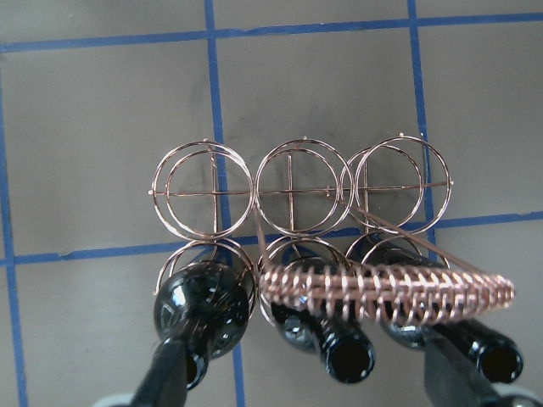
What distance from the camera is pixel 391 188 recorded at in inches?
17.96

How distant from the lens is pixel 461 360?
126 mm

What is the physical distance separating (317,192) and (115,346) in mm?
289

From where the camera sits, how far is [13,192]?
436 mm

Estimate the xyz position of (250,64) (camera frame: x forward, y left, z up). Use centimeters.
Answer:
(44.8, 3.0, 15.6)

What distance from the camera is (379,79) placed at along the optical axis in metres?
0.46

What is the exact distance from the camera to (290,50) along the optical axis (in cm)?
45.1

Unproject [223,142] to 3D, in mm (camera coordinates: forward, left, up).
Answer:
(447, 60, 67)

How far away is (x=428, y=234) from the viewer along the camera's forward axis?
461 millimetres

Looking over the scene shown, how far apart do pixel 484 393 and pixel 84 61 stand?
0.48 m

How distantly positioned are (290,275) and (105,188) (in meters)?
0.37

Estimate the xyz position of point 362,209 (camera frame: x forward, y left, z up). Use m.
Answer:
(0.452, -0.099, -0.009)

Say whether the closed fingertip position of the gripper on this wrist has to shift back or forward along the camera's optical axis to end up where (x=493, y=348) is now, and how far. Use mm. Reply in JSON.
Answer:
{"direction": "forward", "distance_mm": 48}

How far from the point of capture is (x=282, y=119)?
451 mm

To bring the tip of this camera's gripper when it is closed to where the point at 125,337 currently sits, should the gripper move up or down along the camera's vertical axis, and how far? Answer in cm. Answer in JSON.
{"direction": "down", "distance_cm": 9.4}

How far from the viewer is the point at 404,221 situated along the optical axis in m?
0.46

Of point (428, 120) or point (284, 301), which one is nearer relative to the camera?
point (284, 301)

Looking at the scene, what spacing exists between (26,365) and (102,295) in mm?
115

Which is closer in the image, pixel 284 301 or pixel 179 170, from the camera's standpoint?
pixel 284 301

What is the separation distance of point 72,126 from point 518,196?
524 mm

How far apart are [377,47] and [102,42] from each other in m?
0.31

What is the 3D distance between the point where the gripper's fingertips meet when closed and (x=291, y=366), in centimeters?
32.2

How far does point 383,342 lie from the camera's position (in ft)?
1.50

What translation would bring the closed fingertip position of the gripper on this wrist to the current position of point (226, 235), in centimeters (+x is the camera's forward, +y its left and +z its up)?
(28.4, 6.7, 2.1)
